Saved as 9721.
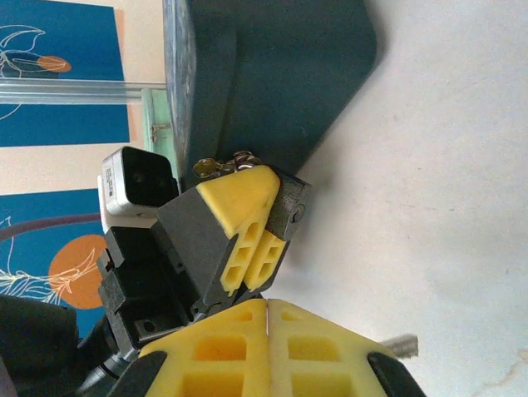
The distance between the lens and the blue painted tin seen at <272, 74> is 12.7 centimeters.
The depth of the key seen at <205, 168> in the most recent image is 17.1 centimeters.
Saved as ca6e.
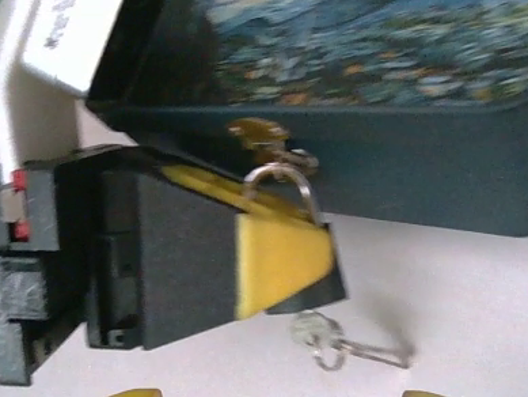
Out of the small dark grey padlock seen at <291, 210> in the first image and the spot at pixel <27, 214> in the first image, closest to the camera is the small dark grey padlock seen at <291, 210> in the first image.
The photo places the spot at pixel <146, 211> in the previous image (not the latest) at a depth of 20.8 centimeters.
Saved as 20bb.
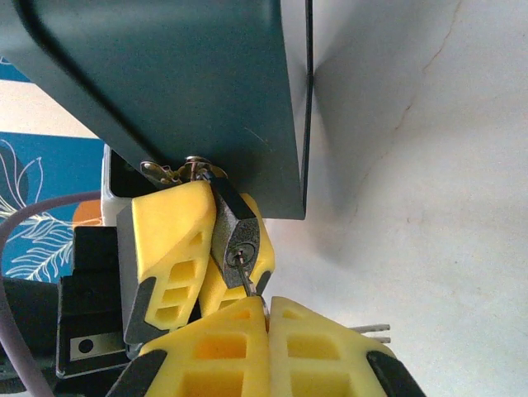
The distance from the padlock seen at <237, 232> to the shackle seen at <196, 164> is 3.5 centimeters.
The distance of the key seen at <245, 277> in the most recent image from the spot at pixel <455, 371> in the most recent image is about 8.3 centimeters.
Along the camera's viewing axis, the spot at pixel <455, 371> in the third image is 11.6 centimeters out.
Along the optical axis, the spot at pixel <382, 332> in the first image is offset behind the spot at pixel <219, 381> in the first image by 9.5 centimeters.
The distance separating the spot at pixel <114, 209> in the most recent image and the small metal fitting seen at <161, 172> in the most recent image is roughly 7.2 centimeters.
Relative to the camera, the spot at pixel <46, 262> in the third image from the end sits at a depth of 69.7 centimeters.
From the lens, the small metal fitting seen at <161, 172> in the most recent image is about 13.2 centimeters away.
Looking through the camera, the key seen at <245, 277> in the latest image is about 11.8 centimeters away.
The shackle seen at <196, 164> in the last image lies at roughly 12.6 centimeters from the camera.
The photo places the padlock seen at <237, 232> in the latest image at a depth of 10.7 centimeters.
